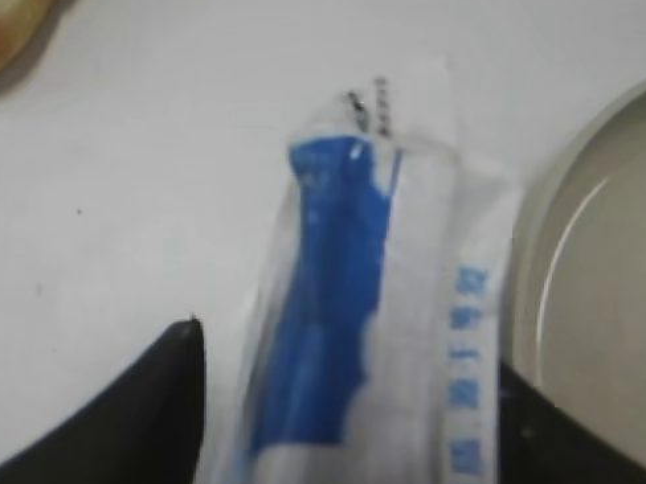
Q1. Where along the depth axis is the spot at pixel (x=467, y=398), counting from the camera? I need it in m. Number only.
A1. 0.096

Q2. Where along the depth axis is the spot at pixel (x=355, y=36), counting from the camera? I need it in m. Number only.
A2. 0.203

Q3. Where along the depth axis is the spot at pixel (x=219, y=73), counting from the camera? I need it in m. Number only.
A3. 0.194

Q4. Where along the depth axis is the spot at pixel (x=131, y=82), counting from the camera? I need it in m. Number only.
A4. 0.188

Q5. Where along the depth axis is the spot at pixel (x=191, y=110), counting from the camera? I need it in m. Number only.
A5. 0.190

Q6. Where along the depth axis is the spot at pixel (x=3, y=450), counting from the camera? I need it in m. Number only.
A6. 0.160

